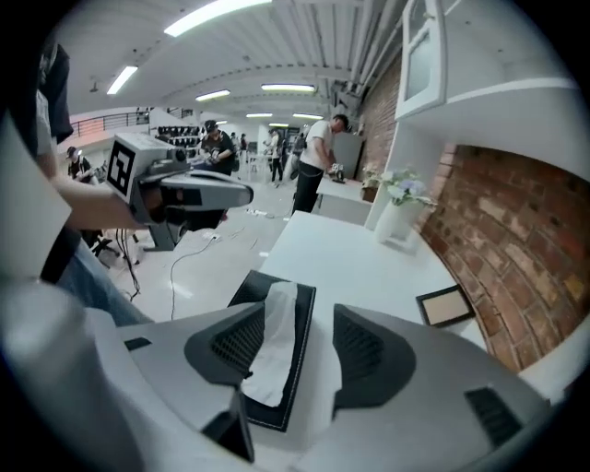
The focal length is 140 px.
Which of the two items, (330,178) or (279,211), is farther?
(279,211)

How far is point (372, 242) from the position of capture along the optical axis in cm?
53.8

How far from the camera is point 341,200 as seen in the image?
3.545ft

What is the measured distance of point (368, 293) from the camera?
0.33 metres

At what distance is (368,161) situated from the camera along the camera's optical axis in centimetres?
168.8

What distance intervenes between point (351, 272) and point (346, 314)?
326 mm

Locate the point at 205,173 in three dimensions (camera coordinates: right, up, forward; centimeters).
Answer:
(-13.4, 9.1, 16.8)

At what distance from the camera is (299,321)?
174 mm

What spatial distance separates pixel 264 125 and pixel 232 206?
496.3 cm

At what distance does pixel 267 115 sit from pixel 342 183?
3929mm

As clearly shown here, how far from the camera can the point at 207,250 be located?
4.773ft

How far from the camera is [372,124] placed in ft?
5.12

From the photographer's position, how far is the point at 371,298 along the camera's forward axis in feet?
1.05

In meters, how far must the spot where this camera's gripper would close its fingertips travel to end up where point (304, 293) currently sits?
0.11

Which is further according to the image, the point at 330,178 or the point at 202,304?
the point at 330,178

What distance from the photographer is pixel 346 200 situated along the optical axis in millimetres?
1075

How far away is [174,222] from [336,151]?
8.278ft

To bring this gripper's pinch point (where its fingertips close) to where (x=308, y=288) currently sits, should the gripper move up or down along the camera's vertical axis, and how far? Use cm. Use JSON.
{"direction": "down", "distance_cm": 3.2}

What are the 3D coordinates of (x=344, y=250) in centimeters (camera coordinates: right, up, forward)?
(16.1, -4.7, 47.3)

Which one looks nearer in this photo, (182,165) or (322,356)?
(182,165)

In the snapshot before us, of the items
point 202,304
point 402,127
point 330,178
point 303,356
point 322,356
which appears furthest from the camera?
point 330,178

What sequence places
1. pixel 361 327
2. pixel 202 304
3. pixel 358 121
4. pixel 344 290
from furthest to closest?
1. pixel 358 121
2. pixel 202 304
3. pixel 344 290
4. pixel 361 327

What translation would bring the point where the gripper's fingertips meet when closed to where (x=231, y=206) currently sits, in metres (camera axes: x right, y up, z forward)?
(-0.070, 0.089, 0.044)

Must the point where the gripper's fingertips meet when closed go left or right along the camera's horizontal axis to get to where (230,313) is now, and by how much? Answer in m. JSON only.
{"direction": "left", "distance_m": 0.039}

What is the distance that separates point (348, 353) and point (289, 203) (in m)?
2.82

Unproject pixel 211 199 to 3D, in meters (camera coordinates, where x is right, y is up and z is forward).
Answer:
(-0.095, 0.041, 0.135)

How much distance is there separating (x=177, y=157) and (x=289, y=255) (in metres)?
0.35
